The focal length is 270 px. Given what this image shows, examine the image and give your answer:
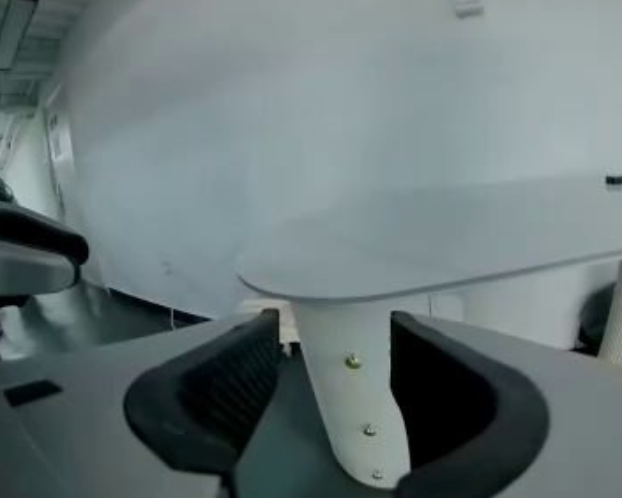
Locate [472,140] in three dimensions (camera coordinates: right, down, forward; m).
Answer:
(0.488, -0.305, 0.667)

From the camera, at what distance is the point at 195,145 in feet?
3.707

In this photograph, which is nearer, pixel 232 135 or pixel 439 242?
pixel 439 242

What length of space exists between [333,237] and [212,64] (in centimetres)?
96.7

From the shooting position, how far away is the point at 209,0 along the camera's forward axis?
816 millimetres

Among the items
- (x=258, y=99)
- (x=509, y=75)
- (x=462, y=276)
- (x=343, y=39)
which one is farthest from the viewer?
(x=258, y=99)

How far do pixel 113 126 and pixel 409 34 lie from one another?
5.859 feet

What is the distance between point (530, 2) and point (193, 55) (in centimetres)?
134.5

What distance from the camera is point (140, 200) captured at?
148.5 cm

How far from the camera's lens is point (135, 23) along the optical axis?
1042 millimetres

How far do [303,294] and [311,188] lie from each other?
665 millimetres

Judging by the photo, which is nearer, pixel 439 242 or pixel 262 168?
pixel 439 242

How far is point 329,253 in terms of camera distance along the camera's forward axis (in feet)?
1.543

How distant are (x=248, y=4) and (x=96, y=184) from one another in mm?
1772

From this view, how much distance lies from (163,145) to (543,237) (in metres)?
1.529

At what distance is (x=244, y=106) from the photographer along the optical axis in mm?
944

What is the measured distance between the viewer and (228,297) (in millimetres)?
1402

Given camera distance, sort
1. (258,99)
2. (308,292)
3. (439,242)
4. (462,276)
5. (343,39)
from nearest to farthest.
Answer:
1. (462,276)
2. (308,292)
3. (439,242)
4. (343,39)
5. (258,99)

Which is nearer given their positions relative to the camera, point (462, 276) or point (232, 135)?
point (462, 276)

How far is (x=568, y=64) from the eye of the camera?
445mm

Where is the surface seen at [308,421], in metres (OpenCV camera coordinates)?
(-0.018, 0.676, 1.013)

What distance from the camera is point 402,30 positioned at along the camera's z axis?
609 mm

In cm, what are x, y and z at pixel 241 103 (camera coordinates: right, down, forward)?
(-29.3, -57.0, 94.5)
